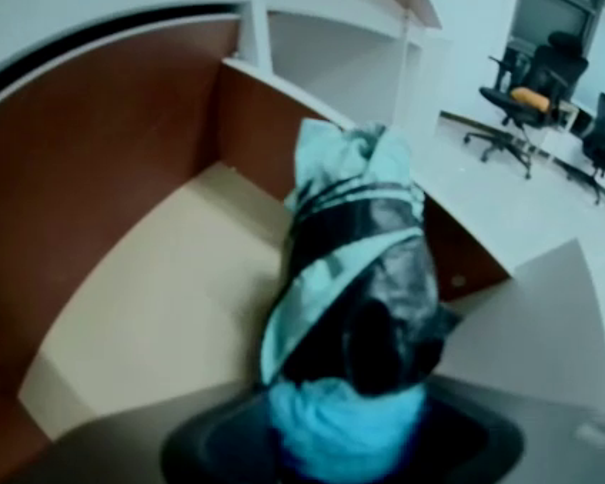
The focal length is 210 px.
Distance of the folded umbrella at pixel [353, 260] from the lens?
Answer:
65 mm
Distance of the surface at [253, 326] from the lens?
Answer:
148 mm
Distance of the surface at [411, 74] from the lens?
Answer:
625 mm
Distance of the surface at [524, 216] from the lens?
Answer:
838 mm
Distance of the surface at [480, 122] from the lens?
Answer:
1636 mm
